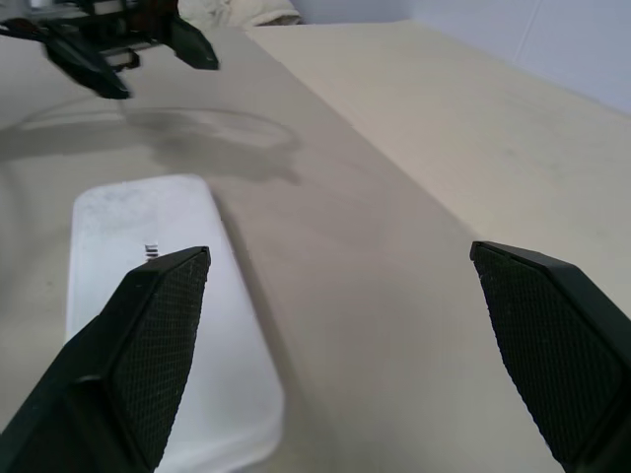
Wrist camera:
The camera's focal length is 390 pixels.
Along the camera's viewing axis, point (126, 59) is 11.8 inches out.
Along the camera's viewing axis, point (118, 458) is 2.4 inches out.
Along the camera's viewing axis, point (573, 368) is 2.5 inches out.
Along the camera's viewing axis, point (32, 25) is 9.7 inches out.
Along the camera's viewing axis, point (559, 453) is 2.6 inches out.
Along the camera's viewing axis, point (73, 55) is 9.5 inches out.
